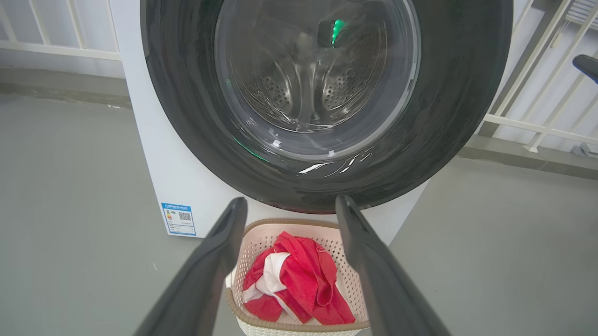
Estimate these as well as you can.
<question>What is the depth value of the spot at column 283, row 24 (centimeters)? Return JSON.</question>
<answer>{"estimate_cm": 35.3}</answer>
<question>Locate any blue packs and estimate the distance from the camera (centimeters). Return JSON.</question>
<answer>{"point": null, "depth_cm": null}</answer>
<question>Check the photo: how much farther is the white railing located at column 537, row 126 than the spot at column 327, row 246 (centimeters)? Return JSON.</question>
<answer>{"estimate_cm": 69.0}</answer>
<question>Does this frame include the clothes? Return JSON.</question>
<answer>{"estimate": true}</answer>
<question>What is the distance between the camera and the spot at column 464, row 113 (centimeters)? Return JSON.</question>
<answer>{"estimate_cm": 36.8}</answer>
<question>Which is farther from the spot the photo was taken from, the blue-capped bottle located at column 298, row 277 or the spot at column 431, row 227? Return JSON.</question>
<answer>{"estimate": null}</answer>
